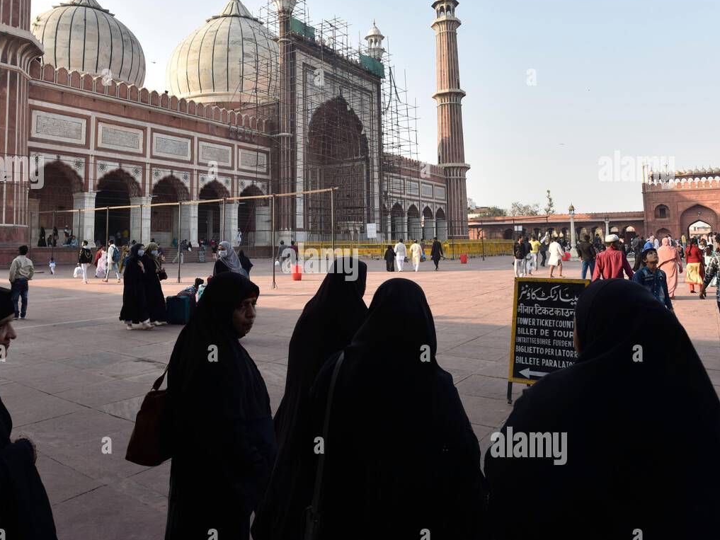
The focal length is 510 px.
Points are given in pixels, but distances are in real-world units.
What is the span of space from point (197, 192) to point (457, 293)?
19389 mm

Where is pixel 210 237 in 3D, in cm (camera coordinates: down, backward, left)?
(-194, -2990, 897)

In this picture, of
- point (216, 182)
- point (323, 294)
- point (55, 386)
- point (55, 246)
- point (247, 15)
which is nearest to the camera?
point (323, 294)

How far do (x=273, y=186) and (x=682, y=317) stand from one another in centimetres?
2580

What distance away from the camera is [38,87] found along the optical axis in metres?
20.8

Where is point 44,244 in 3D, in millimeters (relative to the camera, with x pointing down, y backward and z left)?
(-1178, -22247, 14417)

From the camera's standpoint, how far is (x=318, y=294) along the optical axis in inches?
101

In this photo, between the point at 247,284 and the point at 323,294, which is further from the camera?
the point at 323,294

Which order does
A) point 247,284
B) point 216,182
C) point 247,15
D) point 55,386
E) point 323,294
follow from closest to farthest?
1. point 247,284
2. point 323,294
3. point 55,386
4. point 216,182
5. point 247,15

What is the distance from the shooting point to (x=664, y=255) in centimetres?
970

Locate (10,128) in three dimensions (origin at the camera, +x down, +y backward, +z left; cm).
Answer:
(-536, -1850, 1321)

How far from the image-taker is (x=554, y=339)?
162 inches

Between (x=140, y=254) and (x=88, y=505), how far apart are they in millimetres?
5629

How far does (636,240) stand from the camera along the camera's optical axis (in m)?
19.3

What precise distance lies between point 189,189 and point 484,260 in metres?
16.6

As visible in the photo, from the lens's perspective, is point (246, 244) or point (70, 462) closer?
point (70, 462)

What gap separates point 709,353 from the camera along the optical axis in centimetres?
587

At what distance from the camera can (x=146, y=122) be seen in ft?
82.2

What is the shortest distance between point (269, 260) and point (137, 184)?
7580 millimetres

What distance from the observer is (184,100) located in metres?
26.9

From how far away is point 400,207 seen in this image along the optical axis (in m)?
42.8

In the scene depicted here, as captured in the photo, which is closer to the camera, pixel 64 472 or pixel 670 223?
pixel 64 472

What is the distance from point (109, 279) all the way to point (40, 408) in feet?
43.6
